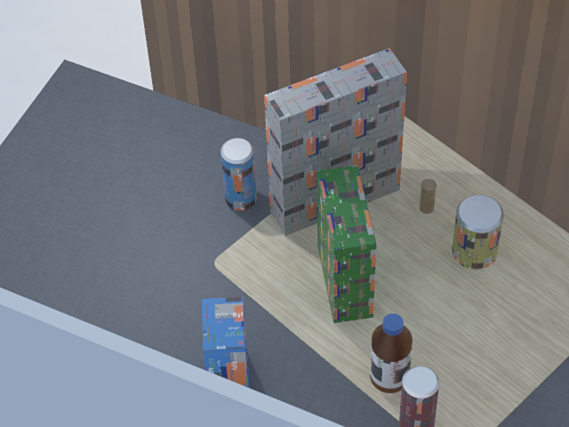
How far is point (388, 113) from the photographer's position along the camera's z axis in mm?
2333

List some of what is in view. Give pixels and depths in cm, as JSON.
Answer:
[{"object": "can", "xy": [419, 398], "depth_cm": 212.7}]

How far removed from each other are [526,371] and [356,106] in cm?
48.3

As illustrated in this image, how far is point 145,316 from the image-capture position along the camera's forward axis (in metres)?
2.38

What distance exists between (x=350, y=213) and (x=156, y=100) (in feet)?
1.83

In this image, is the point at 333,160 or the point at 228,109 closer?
the point at 333,160

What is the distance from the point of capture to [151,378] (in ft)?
5.68

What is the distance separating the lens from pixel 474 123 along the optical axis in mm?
2789

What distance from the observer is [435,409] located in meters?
2.18

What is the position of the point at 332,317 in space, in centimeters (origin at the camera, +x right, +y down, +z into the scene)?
(7.6, 16.3, 235.4)

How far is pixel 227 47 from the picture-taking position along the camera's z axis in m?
2.95

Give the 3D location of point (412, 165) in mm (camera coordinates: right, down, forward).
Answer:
(217, -81, 2542)

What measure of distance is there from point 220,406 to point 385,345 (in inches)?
20.87

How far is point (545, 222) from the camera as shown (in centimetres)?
246.5

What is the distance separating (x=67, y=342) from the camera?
176.2 centimetres

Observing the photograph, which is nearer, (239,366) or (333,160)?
(239,366)

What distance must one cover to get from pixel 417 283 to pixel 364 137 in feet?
0.83

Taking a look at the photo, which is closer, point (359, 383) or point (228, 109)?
point (359, 383)
